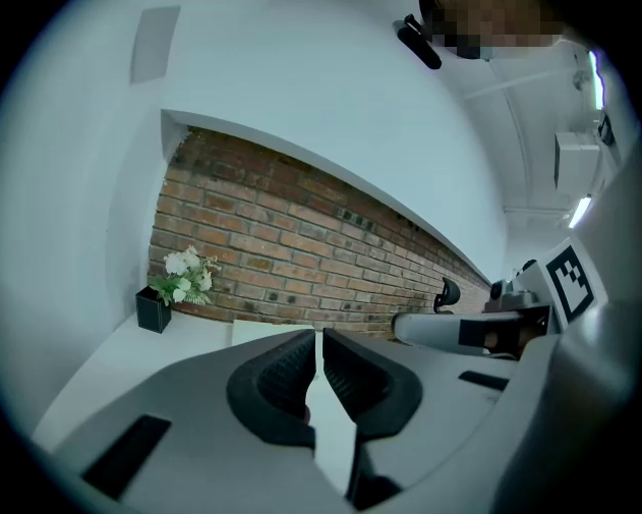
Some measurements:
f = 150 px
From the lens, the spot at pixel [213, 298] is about 511 millimeters away.
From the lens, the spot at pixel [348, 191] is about 662 millimeters away.
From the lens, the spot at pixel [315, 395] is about 374 millimeters away.
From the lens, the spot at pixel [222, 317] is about 534 millimeters away.
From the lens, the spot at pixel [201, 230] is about 462 millimeters away.
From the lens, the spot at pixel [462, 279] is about 1430 millimeters away.
